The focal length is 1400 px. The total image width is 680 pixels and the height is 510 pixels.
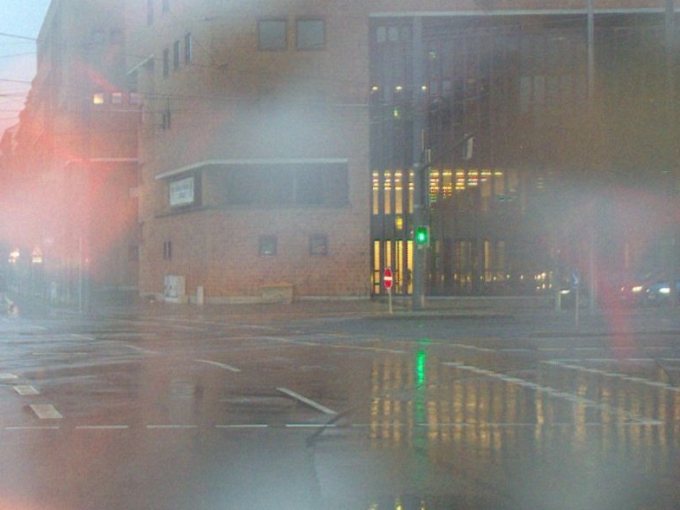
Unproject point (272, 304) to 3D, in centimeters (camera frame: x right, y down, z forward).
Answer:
(-321, 222, 6654)

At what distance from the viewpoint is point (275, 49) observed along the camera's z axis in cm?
6671

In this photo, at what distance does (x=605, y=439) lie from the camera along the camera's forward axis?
42813 millimetres

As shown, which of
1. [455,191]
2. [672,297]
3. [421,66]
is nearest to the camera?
[672,297]

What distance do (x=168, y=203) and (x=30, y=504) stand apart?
67.7 metres

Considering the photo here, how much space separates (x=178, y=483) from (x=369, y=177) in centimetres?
5751

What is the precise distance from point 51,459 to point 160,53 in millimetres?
68195

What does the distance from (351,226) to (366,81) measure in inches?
262

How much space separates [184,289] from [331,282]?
334 inches

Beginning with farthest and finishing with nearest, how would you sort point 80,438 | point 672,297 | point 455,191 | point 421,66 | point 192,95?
point 192,95 > point 455,191 > point 421,66 > point 672,297 > point 80,438

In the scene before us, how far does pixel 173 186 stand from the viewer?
75.1 metres

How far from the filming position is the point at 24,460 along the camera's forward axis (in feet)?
30.3

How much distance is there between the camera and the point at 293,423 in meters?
14.1

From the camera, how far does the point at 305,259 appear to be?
66.7 meters

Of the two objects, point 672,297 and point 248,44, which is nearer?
point 672,297

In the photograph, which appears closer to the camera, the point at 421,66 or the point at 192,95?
the point at 421,66

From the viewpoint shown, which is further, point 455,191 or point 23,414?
point 455,191

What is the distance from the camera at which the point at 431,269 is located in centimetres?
6600

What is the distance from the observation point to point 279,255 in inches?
2627

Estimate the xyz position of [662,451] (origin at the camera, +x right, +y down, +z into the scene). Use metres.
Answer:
(9.45, 5.51, 42.20)

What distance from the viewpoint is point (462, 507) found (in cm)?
915

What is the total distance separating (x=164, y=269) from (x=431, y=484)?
67135 millimetres

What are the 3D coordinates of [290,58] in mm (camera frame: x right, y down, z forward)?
(-2333, -8926, 66780)
